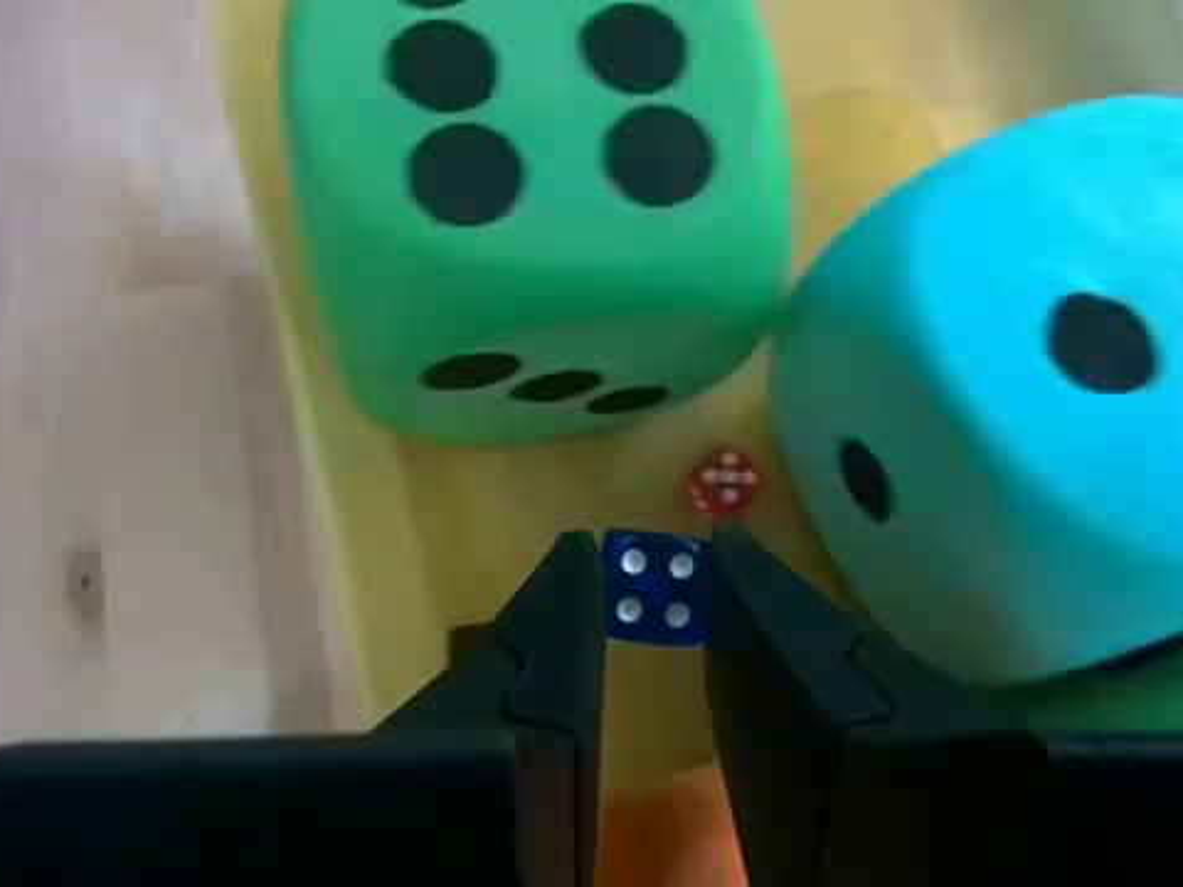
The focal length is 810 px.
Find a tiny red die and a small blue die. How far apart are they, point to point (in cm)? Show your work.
Tiny red die: pixel (723, 479), depth ≈ 19.1 cm
Small blue die: pixel (656, 562), depth ≈ 10.5 cm
Gap in the image plane ≈ 2.4 cm
Depth gap = 19.1 − 10.5 = 8.6 cm
Total distance = √(gap in the image plane² + depth gap²) = √(2.4² + 8.6²) = 8.9 cm
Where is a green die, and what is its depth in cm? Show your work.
Pixel: (540, 158)
Opposite edges: (301, 221), (787, 221)
Apparent span = 787 − 301 = 486 px
True span ≈ 7.4 cm
Distance = focal length × true span ÷ apparent span = 810 × 7.4 ÷ 486 = 12.3 cm
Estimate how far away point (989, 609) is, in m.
0.131
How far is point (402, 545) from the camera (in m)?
0.182
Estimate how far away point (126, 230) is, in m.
0.195
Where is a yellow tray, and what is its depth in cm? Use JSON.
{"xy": [908, 72], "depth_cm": 22.8}
